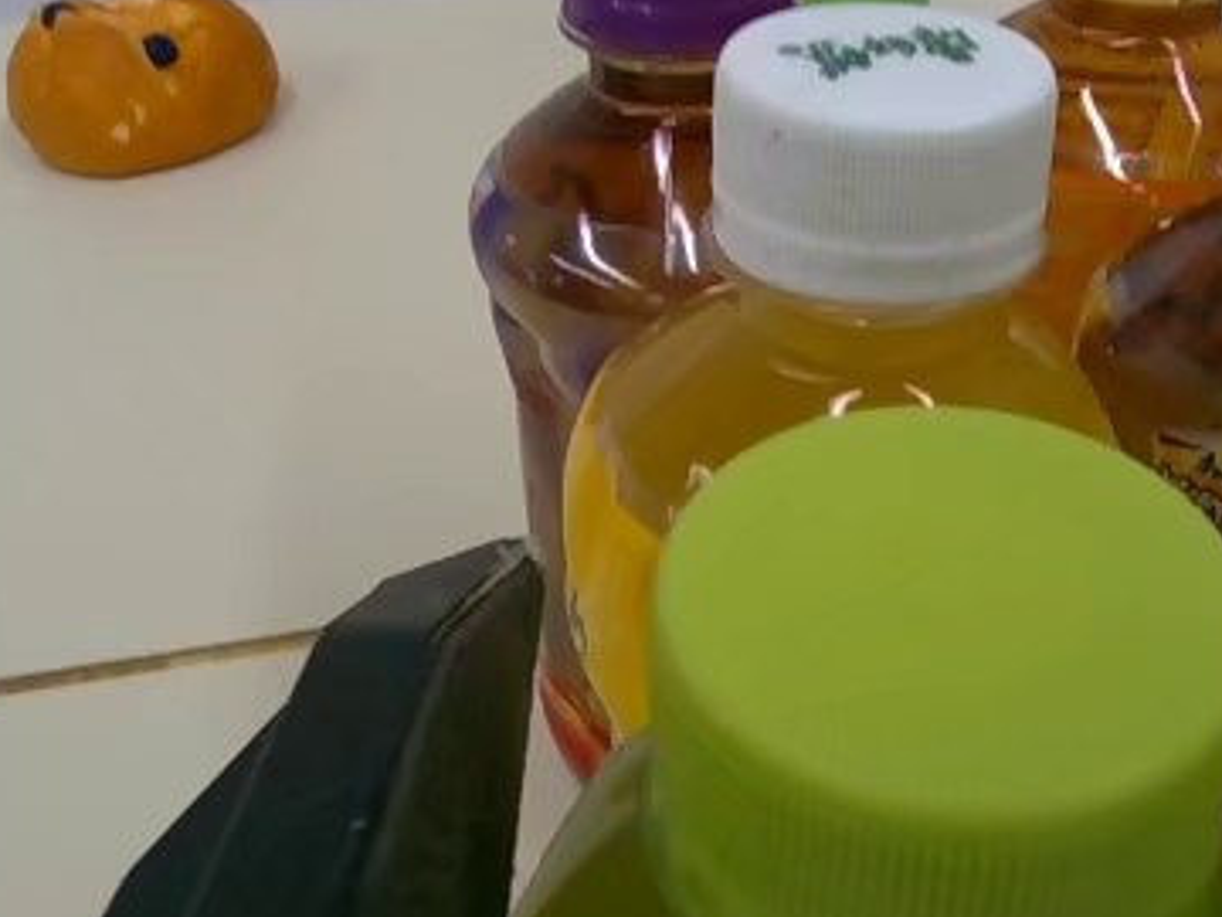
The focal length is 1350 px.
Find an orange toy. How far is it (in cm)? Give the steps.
Location: (130, 79)
Edge pixels: (7, 97), (273, 63)
Size in the image = √((273 − 7)² + (97 − 63)²) = 268 px
Physical size ≈ 8.2 cm
Depth = focal length × physical size ÷ size in the image = 1350 × 8.2 ÷ 268 = 41.3 cm
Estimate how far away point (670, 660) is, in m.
0.066
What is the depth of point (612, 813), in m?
0.089
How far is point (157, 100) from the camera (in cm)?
42.3
